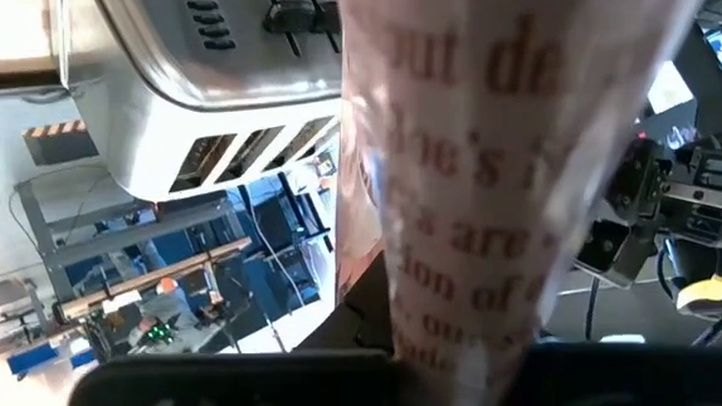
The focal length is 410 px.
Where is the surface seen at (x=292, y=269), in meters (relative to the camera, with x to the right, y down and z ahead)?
(-0.618, 0.605, 3.730)

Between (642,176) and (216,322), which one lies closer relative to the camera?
(642,176)

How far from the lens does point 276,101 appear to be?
0.315 m

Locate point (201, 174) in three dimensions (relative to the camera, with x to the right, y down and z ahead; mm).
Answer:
(-163, -30, 422)

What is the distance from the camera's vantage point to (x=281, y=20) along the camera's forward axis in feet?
0.993

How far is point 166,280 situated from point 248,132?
10.937ft

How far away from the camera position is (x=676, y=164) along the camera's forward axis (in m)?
0.270

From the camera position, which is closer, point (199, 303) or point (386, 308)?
point (386, 308)

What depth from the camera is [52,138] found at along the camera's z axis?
2.290 m

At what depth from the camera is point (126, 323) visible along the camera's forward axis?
122.69 inches

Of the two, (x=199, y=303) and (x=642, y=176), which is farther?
(x=199, y=303)

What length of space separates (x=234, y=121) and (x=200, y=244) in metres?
3.436

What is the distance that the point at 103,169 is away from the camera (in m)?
2.917

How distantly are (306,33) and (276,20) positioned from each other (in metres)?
0.030

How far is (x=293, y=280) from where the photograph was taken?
3702 mm

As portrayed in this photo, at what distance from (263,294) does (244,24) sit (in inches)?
137.24

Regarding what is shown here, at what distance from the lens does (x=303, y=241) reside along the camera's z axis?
12.586 feet

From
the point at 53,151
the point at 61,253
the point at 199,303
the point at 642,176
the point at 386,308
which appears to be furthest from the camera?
the point at 199,303

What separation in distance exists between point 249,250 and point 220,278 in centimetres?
34.0

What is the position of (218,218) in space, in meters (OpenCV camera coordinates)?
(-1.260, 0.133, 3.633)

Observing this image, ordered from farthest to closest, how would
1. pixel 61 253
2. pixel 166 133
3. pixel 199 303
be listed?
pixel 199 303
pixel 61 253
pixel 166 133

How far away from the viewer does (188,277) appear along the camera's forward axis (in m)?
3.344

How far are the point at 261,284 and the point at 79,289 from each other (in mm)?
1322
